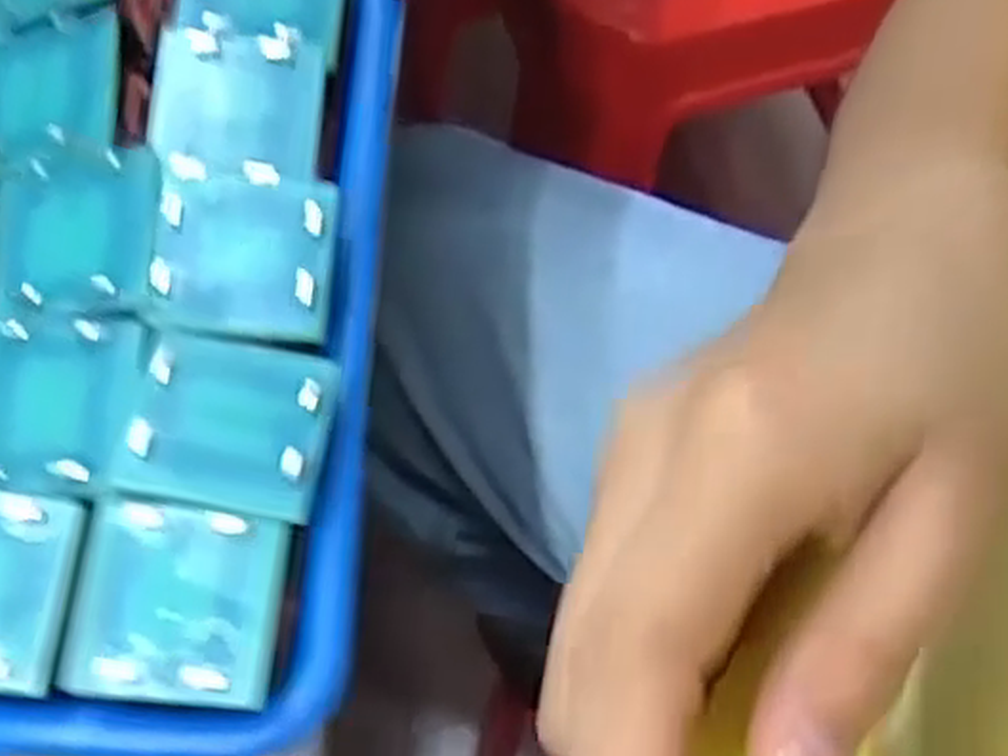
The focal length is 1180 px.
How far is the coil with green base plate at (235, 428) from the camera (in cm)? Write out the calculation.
Edge pixels: (123, 417), (326, 453)
Real size ≈ 5.1 cm
Size in the image = √((326 − 123)² + (453 − 417)²) = 206 px
Distance = focal length × real size ÷ size in the image = 1180 × 5.1 ÷ 206 = 29.2 cm
